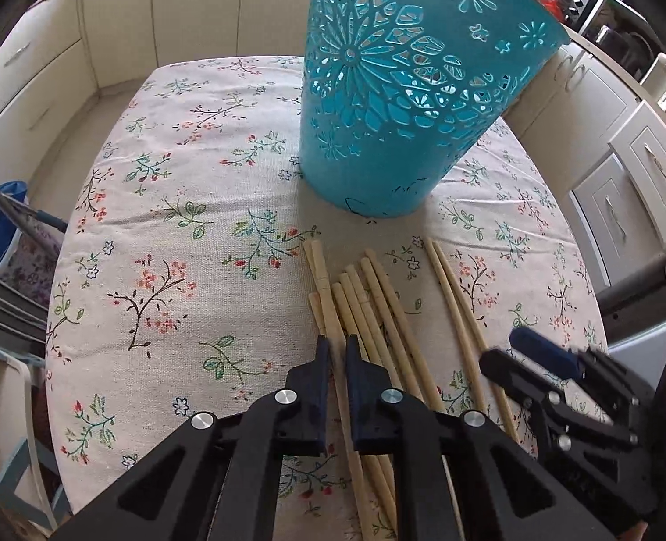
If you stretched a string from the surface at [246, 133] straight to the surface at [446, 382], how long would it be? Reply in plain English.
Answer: I'd say 22.5 centimeters.
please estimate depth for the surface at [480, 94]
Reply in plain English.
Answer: 8.1 centimeters from the camera.
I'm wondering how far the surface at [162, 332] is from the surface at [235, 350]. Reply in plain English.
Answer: I'd say 4.0 centimeters.
